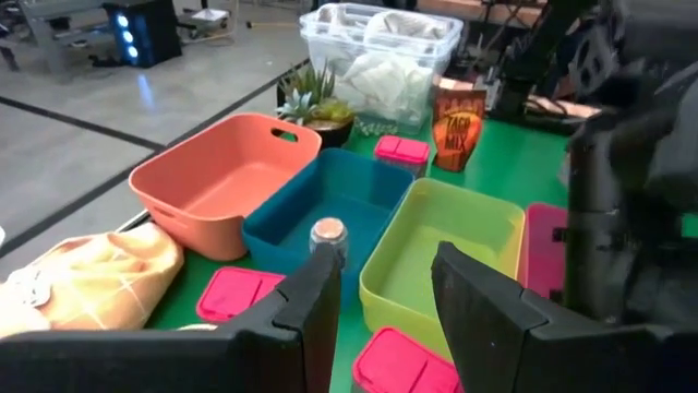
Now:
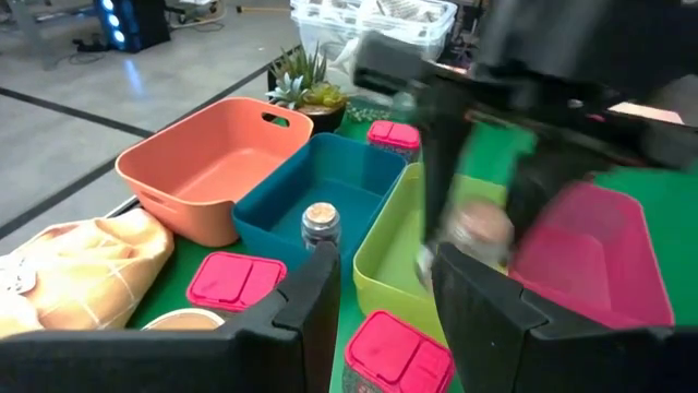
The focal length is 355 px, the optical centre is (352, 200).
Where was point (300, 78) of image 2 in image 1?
[309, 94]
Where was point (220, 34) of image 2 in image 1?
[230, 49]
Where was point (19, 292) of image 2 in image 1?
[33, 305]
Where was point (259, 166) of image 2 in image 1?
[267, 180]
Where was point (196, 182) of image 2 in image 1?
[206, 197]
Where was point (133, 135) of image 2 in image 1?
[144, 148]
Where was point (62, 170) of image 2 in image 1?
[75, 182]
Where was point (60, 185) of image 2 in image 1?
[72, 196]
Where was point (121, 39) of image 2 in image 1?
[134, 55]
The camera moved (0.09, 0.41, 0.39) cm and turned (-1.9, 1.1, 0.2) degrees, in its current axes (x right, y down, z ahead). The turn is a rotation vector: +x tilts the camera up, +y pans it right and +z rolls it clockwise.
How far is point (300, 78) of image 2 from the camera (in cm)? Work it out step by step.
Match in image 1: (309, 94)
Lens distortion: small
Corrected for the turn = (309, 94) rotated by (1.9, -1.1, -0.2) degrees = (301, 81)
Disparity in y = 81 - 78 = 3 px, too small to triangulate
Estimated depth ≈ 52.6 cm
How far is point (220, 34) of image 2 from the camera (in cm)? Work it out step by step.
Match in image 1: (230, 49)
Lens distortion: small
Corrected for the turn = (230, 49) rotated by (1.9, -1.1, -0.2) degrees = (220, 34)
Disparity in x = 220 - 220 = 0 px, too small to triangulate
Estimated depth ≈ 367.4 cm
